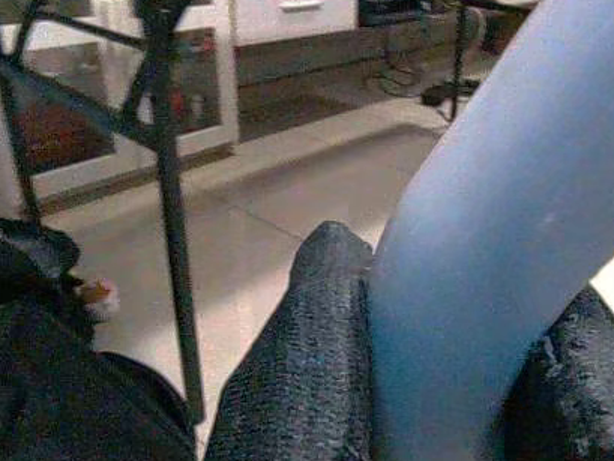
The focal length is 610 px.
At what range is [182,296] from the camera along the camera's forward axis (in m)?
0.85

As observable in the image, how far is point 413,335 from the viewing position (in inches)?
2.64

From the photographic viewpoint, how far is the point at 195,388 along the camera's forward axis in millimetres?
915

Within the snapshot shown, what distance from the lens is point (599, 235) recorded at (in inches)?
2.30

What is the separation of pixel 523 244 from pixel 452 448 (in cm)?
2.8

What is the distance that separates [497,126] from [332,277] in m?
0.03

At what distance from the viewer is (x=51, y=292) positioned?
975mm

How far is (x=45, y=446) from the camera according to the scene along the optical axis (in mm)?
637

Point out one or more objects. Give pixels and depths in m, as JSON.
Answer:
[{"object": "dustpan handle", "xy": [599, 143], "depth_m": 0.055}]

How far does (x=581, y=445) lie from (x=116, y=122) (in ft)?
2.80

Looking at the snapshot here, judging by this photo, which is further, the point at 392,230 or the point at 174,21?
the point at 174,21

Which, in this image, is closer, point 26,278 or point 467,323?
point 467,323

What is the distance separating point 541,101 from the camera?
0.06 meters

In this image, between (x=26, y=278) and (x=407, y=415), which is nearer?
(x=407, y=415)

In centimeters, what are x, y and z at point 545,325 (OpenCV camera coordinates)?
(2.6, 1.0, 6.3)

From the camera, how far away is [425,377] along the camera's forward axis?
2.67 inches

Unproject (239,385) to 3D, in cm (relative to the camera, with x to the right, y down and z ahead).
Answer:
(-0.7, 1.6, 6.4)
